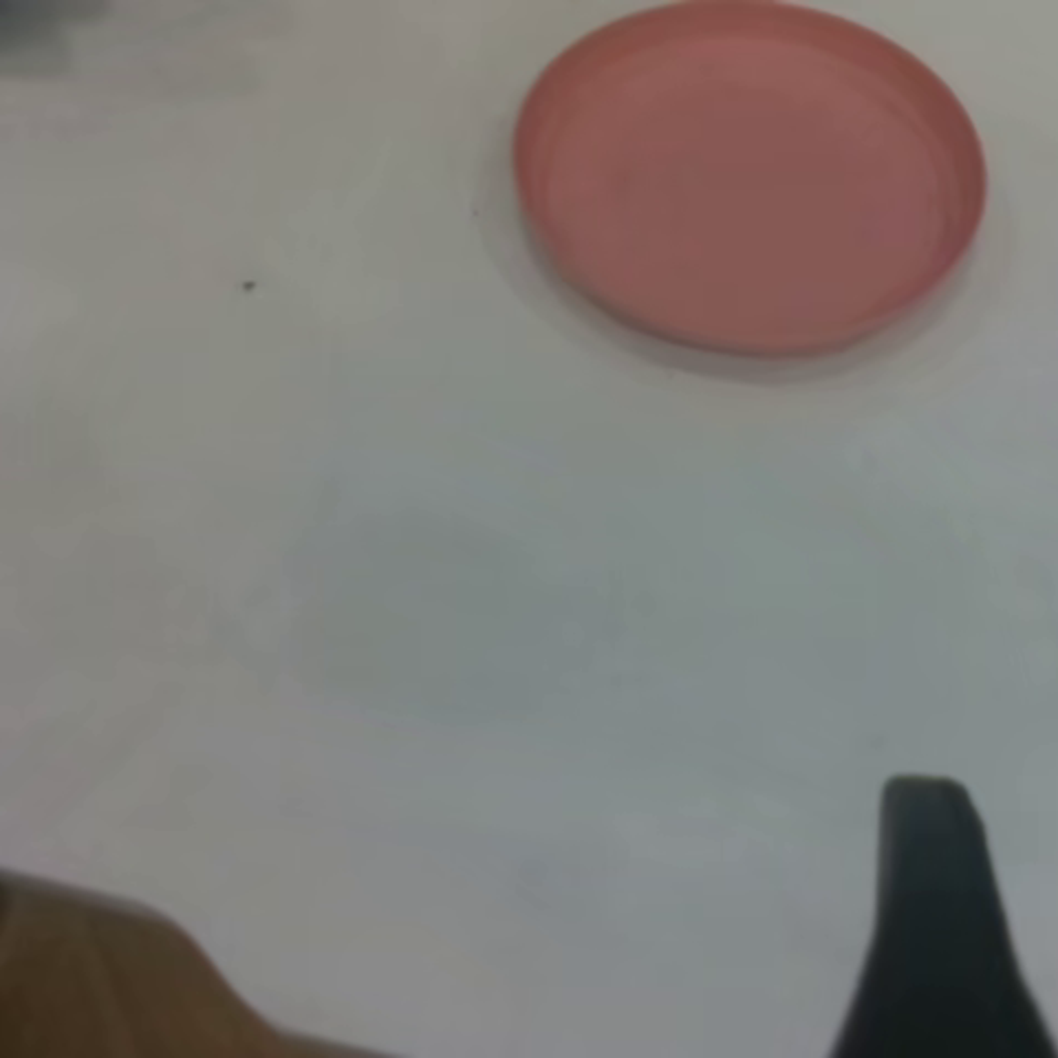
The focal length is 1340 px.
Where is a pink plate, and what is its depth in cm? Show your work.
Pixel: (750, 170)
Edges: (516, 178), (984, 178)
Span in the image = 984 - 516 = 468 px
Physical span ~ 19.8 cm
Distance = focal length * physical span / span in the image = 1340 * 19.8 / 468 = 56.7 cm
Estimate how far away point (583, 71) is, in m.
0.594
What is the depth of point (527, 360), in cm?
53.3
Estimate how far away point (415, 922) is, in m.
0.417
